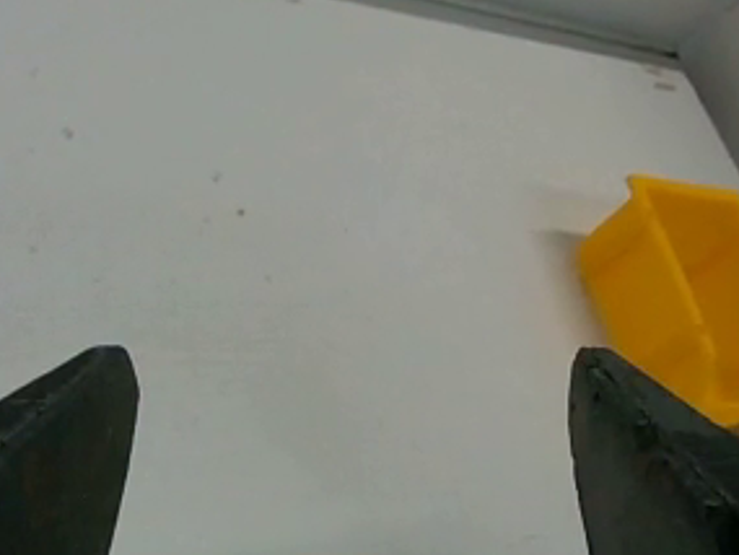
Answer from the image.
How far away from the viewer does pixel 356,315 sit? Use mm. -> 569 mm
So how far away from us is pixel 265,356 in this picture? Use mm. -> 525 mm
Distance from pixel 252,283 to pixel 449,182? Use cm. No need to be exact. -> 18 cm
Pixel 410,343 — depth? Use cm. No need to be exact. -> 58 cm
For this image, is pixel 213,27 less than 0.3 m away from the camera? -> no
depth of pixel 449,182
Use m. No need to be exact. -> 0.67 m
